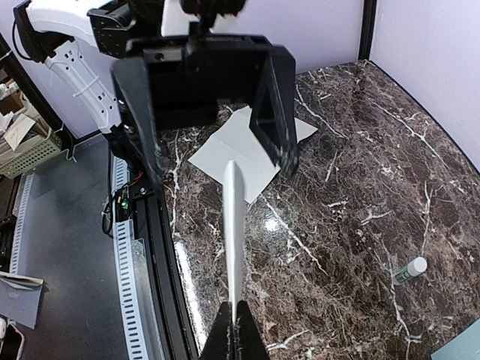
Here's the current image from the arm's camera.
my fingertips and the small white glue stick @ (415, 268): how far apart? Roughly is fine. approx. 13 in
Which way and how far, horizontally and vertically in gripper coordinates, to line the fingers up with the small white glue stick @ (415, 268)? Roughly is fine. 10 in right, 6 in down
